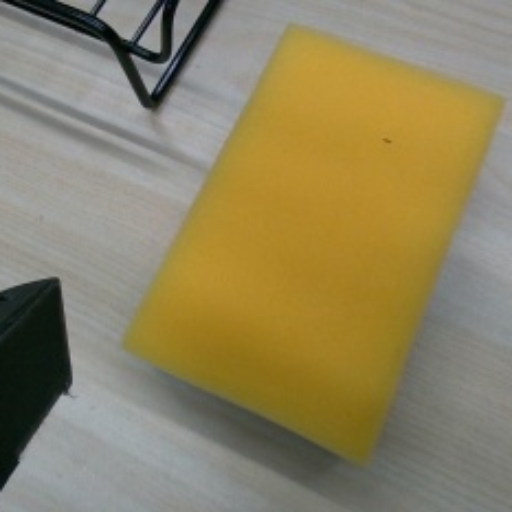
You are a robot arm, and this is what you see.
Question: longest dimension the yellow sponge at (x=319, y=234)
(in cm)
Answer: 11.3 cm

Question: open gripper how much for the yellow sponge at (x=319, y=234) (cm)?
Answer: 7.3 cm

